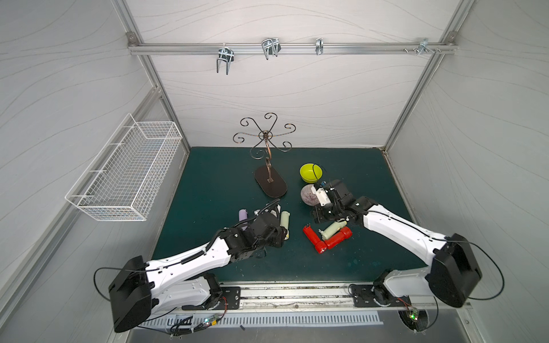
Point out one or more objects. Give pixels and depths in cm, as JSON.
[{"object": "white wire basket", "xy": [123, 181], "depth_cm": 69.7}, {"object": "metal hook", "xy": [423, 45], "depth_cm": 77.9}, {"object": "copper wire jewelry stand", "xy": [265, 134], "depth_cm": 84.2}, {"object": "small metal hook", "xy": [319, 48], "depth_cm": 79.3}, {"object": "aluminium base rail", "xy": [360, 295], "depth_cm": 74.9}, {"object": "lime green bowl", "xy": [308, 171], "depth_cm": 109.7}]
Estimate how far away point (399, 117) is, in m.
1.10
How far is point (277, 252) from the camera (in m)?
0.86
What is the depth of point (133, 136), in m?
0.76
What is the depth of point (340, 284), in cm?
79.7
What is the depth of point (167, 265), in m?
0.45
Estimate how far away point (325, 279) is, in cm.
79.9
